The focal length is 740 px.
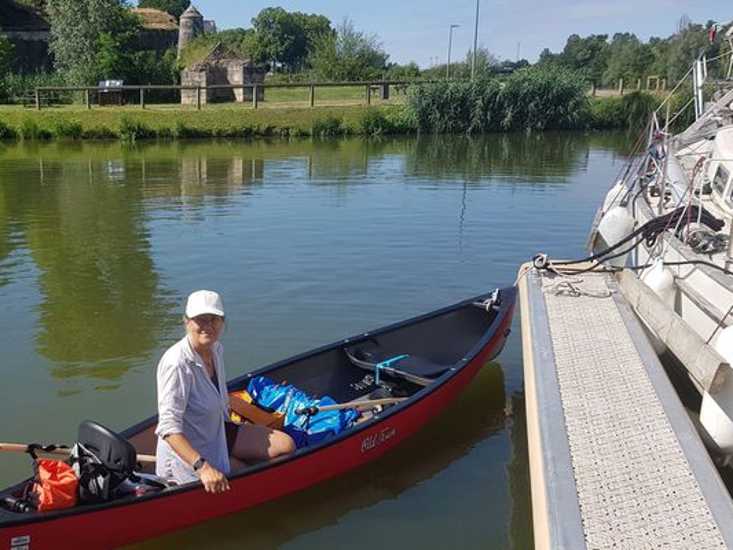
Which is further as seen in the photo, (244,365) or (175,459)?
(244,365)

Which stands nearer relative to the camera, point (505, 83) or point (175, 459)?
point (175, 459)

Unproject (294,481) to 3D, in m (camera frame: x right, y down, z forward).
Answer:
(-0.55, 1.58, 5.68)

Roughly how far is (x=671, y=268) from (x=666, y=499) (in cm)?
360

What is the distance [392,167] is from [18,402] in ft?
65.2

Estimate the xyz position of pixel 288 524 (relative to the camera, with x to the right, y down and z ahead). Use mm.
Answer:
(-608, 1933, 5747)

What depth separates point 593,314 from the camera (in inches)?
301

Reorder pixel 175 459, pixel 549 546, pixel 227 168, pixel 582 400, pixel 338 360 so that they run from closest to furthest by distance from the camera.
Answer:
pixel 549 546 → pixel 175 459 → pixel 582 400 → pixel 338 360 → pixel 227 168

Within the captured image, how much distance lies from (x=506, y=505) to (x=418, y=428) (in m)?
1.14

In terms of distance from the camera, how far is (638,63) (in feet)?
206

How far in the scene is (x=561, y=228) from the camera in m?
16.0

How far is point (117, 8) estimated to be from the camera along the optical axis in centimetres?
4600

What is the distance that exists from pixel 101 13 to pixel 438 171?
1193 inches

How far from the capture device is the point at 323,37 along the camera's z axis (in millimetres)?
53798

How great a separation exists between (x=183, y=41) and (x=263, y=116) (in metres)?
21.9

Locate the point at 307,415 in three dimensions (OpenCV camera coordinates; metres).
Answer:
(-0.50, 1.19, 6.29)

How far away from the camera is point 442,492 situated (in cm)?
625

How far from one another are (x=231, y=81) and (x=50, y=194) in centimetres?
2750

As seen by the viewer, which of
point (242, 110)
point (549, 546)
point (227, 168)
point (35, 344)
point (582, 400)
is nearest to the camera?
point (549, 546)

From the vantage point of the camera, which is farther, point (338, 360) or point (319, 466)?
point (338, 360)

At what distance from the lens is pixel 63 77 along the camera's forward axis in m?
44.0

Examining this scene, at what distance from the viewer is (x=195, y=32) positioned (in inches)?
2211

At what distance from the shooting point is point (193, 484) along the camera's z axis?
16.0 ft
